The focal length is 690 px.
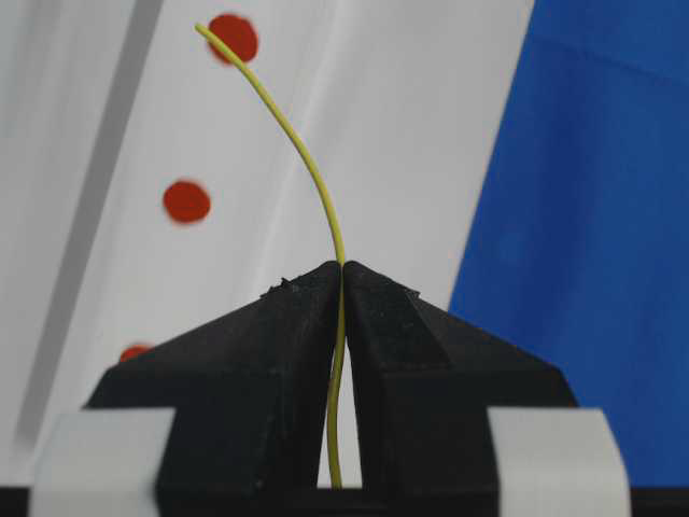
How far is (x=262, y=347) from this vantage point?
0.086 m

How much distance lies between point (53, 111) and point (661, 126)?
254 mm

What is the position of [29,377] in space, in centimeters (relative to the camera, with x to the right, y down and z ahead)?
(-11.7, 4.8, 26.5)

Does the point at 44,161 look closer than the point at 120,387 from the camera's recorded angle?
No

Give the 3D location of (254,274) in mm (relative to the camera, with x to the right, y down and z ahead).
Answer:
(-31, 8, 272)

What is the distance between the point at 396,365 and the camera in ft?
0.278

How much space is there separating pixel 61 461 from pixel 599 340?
0.278 m

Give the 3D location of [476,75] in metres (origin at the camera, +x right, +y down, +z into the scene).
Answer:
(0.058, -0.072, 0.276)

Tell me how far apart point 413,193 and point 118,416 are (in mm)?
218

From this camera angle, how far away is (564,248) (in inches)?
11.79

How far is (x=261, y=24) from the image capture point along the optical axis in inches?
9.96

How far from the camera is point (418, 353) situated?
0.290 ft

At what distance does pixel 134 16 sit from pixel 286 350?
0.685 ft

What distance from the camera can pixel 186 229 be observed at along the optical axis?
0.828 feet

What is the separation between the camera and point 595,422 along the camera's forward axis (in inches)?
2.70

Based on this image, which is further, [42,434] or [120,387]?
[42,434]

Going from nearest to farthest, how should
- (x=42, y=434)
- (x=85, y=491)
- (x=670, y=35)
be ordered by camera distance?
(x=85, y=491) → (x=42, y=434) → (x=670, y=35)

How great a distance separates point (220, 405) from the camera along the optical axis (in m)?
0.070

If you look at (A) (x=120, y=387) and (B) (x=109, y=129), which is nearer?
(A) (x=120, y=387)

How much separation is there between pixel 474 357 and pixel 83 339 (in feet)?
0.655

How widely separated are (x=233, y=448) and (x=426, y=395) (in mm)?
22

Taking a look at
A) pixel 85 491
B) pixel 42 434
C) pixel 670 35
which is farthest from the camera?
pixel 670 35

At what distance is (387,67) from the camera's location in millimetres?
271
